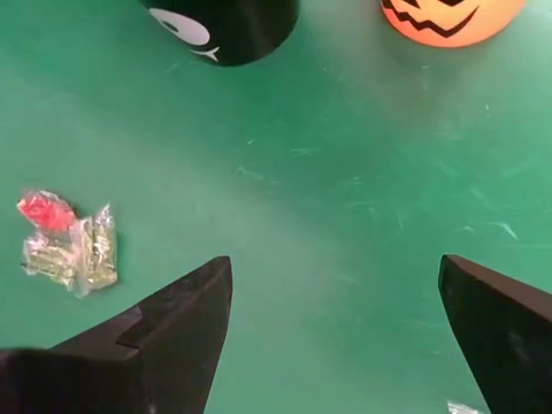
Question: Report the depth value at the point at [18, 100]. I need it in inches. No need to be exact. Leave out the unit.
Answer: 14

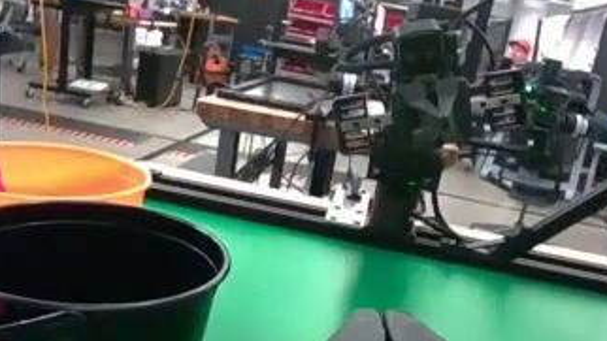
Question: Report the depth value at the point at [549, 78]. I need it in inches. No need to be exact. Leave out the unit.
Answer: 71

